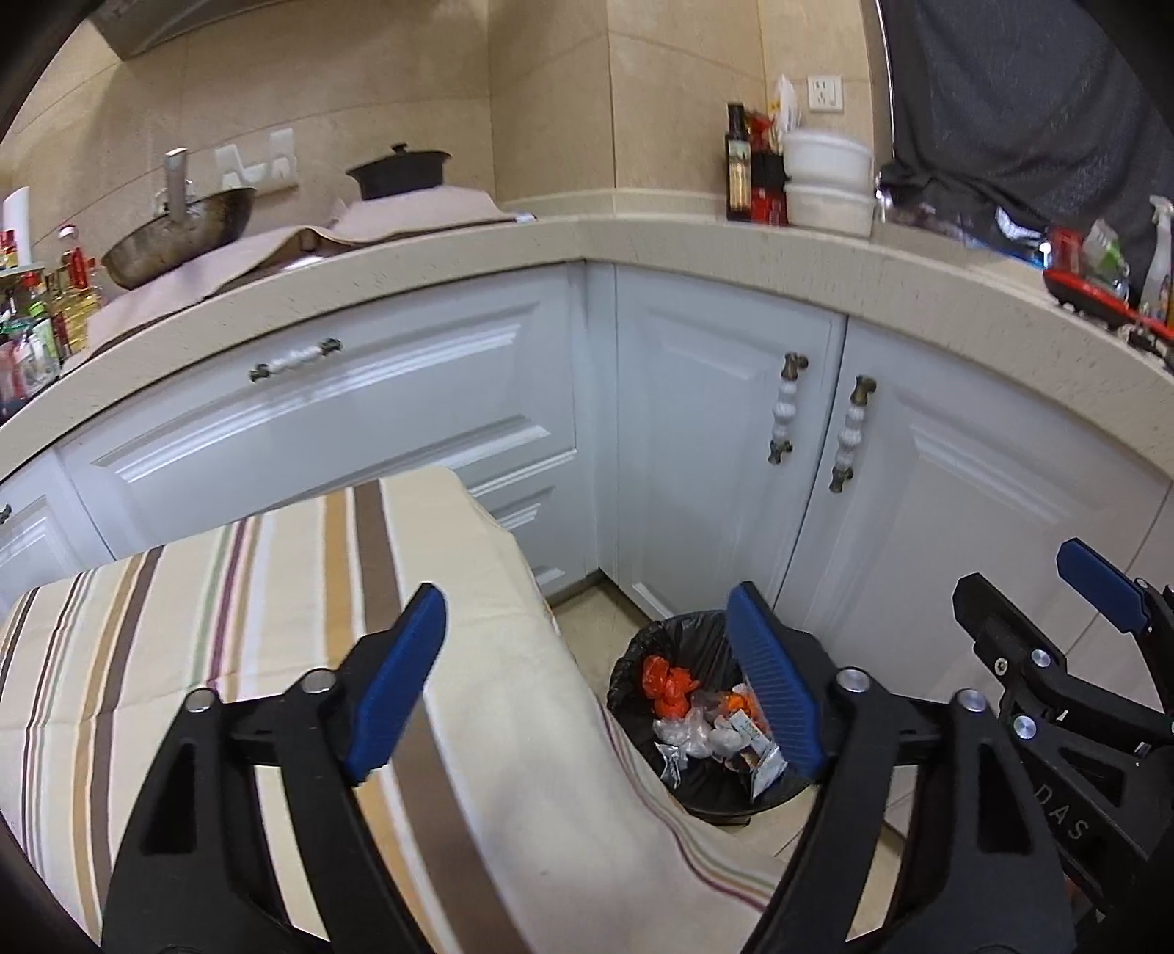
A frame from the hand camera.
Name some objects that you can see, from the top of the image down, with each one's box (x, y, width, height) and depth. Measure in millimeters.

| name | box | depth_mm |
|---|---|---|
| dark glass bottle | [725, 103, 26, 118] | 612 |
| white plastic container | [781, 129, 94, 66] | 564 |
| black cooking pot | [346, 143, 105, 57] | 594 |
| white plastic container | [785, 181, 91, 57] | 594 |
| black trash bin | [607, 611, 203, 214] | 376 |
| orange plastic bag | [641, 655, 29, 44] | 501 |
| orange plastic bag | [654, 667, 46, 51] | 488 |
| clear plastic bag | [690, 689, 39, 35] | 483 |
| clear plastic bag | [653, 707, 58, 52] | 455 |
| clear plastic bag | [709, 716, 37, 45] | 438 |

